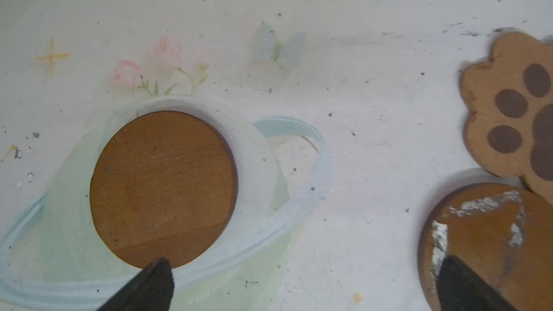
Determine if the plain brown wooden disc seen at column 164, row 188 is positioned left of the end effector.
yes
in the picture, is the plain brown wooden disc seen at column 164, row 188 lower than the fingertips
no
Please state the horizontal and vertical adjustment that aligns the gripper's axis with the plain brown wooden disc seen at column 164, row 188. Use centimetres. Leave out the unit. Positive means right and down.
[-10.4, 5.1]
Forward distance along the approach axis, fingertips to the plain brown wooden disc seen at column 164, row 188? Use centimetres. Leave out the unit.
10.4
